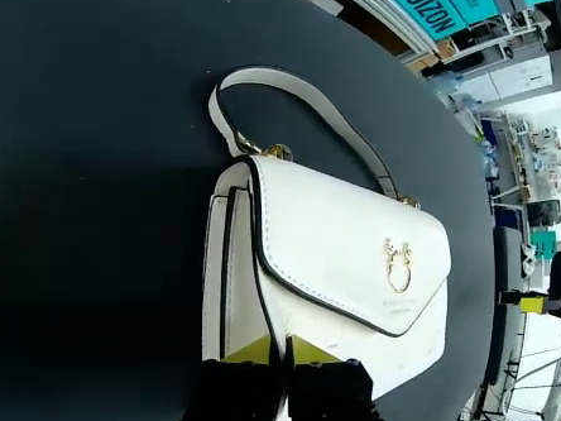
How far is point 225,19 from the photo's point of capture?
0.597 ft

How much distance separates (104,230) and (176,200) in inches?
1.70

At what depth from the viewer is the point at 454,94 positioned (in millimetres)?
2591

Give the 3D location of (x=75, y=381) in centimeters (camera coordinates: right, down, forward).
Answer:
(-10.7, 8.3, 8.5)

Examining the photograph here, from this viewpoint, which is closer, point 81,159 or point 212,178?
point 81,159

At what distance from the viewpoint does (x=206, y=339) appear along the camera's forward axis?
4.82 inches

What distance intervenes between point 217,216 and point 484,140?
4.231 metres

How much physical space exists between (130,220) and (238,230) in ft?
0.196

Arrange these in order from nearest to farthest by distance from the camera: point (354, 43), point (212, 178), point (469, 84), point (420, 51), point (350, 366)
point (350, 366) < point (212, 178) < point (354, 43) < point (420, 51) < point (469, 84)

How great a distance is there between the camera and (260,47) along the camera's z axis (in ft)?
0.645

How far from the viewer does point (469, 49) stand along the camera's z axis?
215.8 cm

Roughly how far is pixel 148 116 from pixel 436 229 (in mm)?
212

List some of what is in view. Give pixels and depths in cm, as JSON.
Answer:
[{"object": "gold clasp", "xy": [398, 266], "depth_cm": 14.1}]

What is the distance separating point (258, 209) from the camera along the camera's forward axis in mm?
102

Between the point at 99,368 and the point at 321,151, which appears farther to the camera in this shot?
the point at 321,151

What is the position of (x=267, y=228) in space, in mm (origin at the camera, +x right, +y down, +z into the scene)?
(-5, 7, 100)

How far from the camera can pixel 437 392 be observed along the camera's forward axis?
28.6cm

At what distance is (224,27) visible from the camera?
0.589ft
